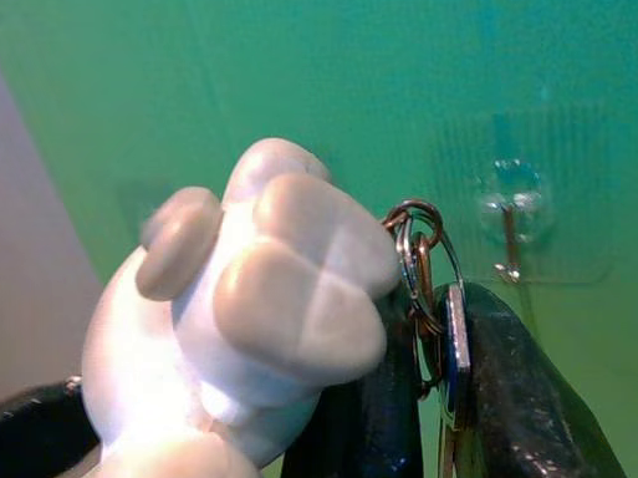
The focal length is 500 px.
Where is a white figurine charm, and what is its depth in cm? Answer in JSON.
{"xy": [259, 293], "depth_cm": 5.9}
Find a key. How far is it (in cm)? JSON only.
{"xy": [515, 462], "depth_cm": 5.9}
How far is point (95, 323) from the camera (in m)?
0.069
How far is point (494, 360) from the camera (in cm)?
7.0
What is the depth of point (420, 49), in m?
0.145
